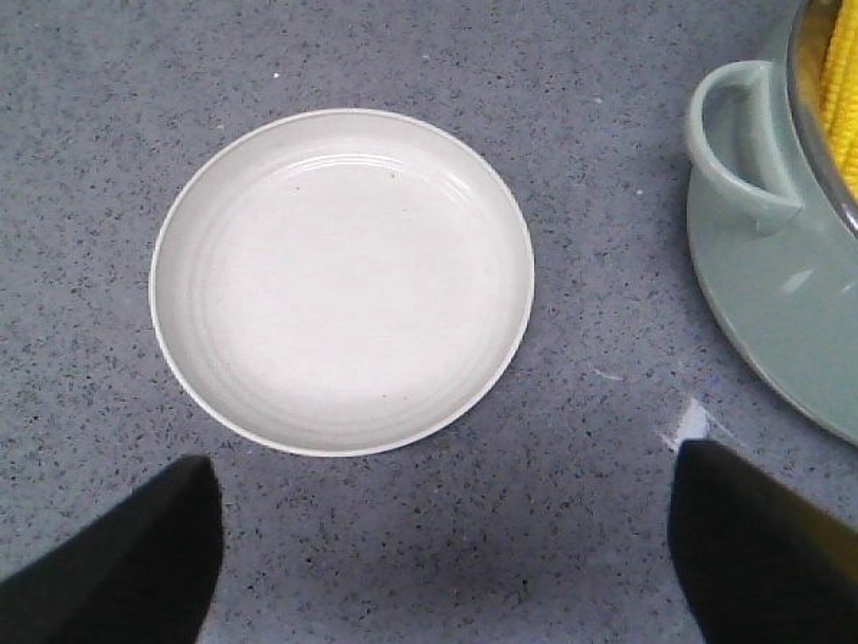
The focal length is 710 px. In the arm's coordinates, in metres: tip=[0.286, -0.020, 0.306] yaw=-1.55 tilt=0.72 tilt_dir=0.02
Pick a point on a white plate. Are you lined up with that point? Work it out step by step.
White plate: at (343, 267)
Where the gripper would land if lowered vertically: (431, 545)
Gap right in the picture ≈ -0.048 m
Gap up in the picture ≈ 0.142 m
Picture right, in the arm's axes = (cos(yaw), sin(yaw)) = (cos(-1.55), sin(-1.55)) = (0.021, -1.000)
Picture up, in the arm's axes = (-sin(yaw), cos(yaw)) = (1.000, 0.021)
Move = gap right × picture right + gap up × picture up = -0.048 × (0.021, -1.000) + 0.142 × (1.000, 0.021) = (0.141, 0.051) m
Goal = tip + move = (0.286, -0.020) + (0.141, 0.051) = (0.427, 0.031) m
Length of the move = √(0.141² + 0.051²) = 0.150 m
Lined up (within 0.02 m)? 0.150 ≥ 0.02, so no
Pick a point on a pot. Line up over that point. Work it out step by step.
Pot: at (808, 288)
Where the gripper would land if lowered vertically: (431, 545)
Gap right in the picture ≈ 0.151 m
Gap up in the picture ≈ 0.096 m
Picture right, in the arm's axes = (cos(yaw), sin(yaw)) = (cos(-1.55), sin(-1.55)) = (0.021, -1.000)
Picture up, in the arm's axes = (-sin(yaw), cos(yaw)) = (1.000, 0.021)
Move = gap right × picture right + gap up × picture up = 0.151 × (0.021, -1.000) + 0.096 × (1.000, 0.021) = (0.099, -0.149) m
Goal = tip + move = (0.286, -0.020) + (0.099, -0.149) = (0.385, -0.169) m
Length of the move = √(0.099² + (-0.149)²) = 0.179 m
Lined up to begin with (within 0.02 m)? 0.179 ≥ 0.02, so no
